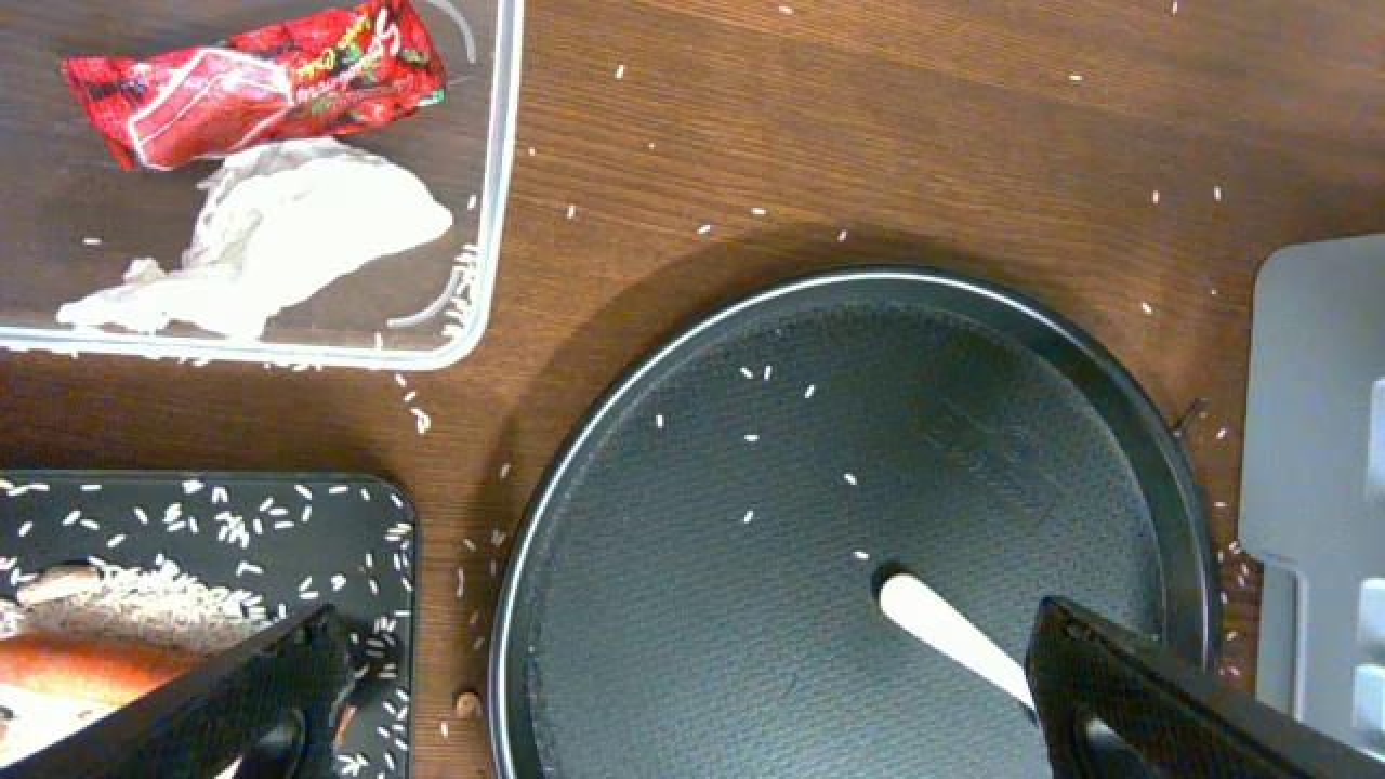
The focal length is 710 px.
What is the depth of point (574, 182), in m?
0.32
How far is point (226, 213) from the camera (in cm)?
27.2
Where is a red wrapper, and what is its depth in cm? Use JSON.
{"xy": [330, 74], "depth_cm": 28.3}
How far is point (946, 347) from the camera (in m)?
0.35
